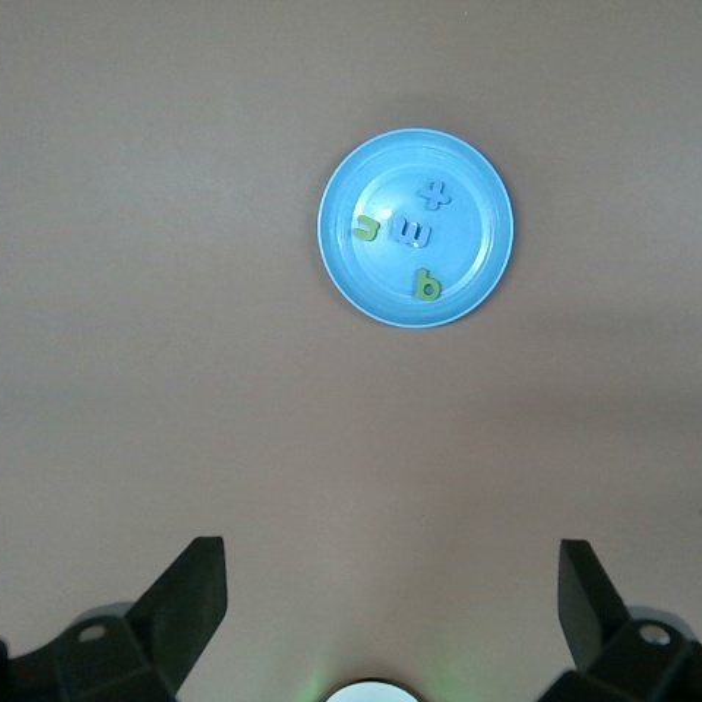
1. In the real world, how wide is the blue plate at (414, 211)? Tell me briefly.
Maybe 199 millimetres.
